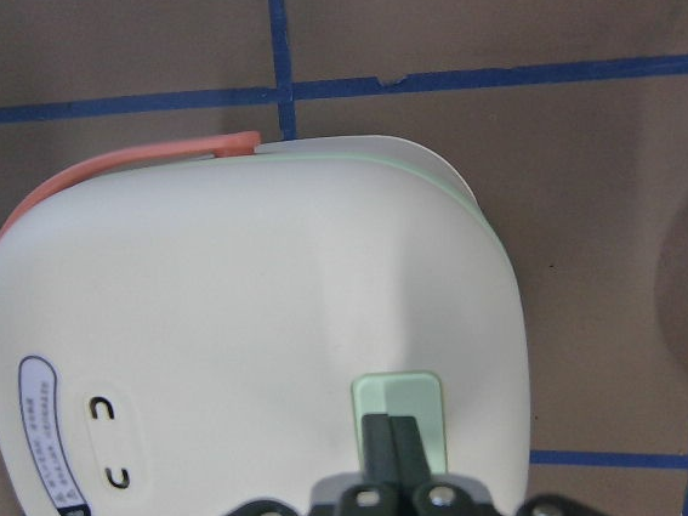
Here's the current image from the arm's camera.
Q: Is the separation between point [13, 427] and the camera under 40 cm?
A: Yes
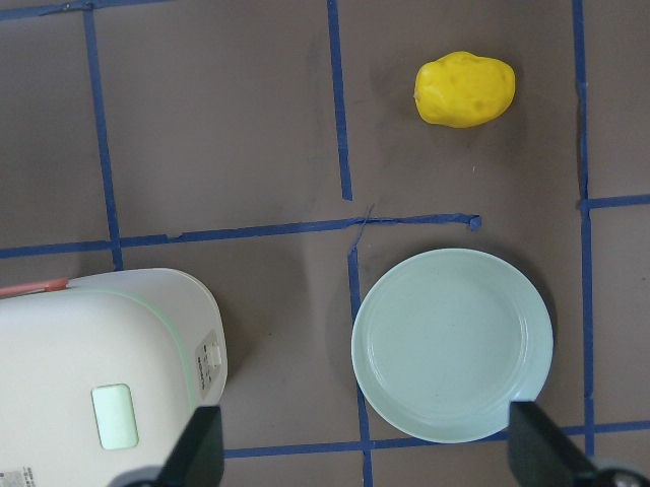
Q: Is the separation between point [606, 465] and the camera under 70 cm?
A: Yes
